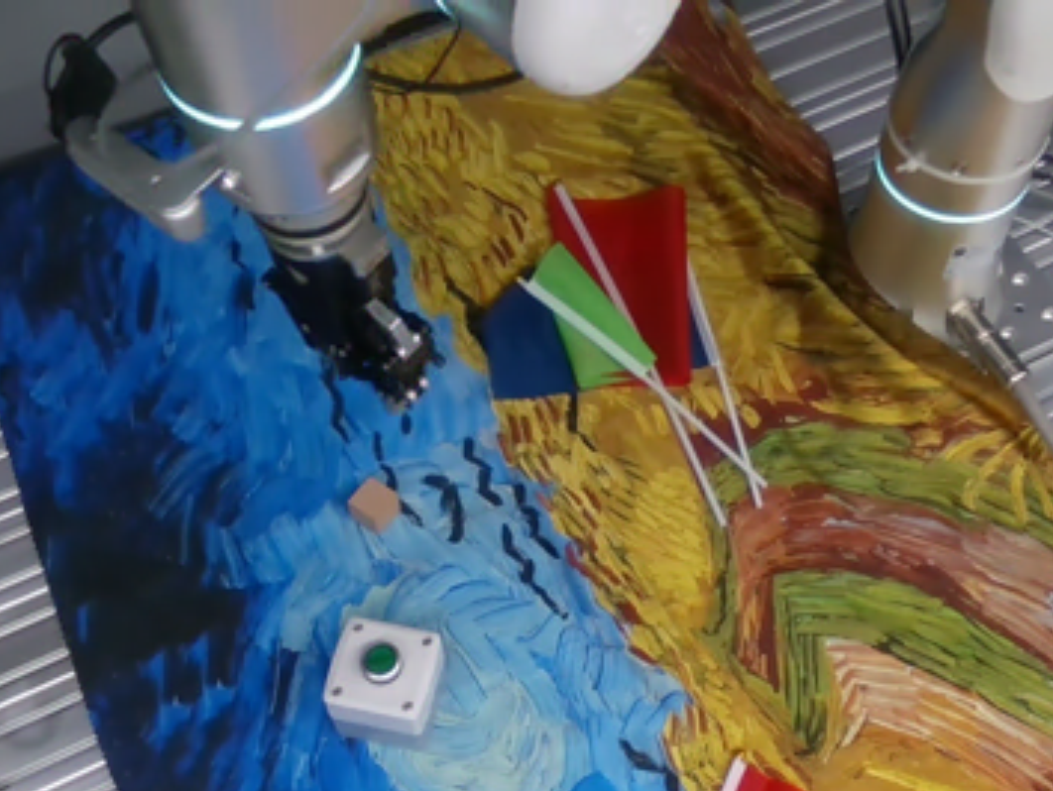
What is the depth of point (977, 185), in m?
1.050
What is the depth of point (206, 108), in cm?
65.8
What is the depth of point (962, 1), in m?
0.927
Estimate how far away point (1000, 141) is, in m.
1.009
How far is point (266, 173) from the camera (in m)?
0.698
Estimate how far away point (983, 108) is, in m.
0.983
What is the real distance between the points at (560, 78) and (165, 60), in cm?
18.7
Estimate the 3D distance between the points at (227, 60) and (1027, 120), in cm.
61.3
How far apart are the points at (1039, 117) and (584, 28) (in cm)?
52.5
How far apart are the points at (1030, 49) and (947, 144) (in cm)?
11.2
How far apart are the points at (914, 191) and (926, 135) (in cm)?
5.8
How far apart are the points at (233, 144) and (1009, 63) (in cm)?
54.4
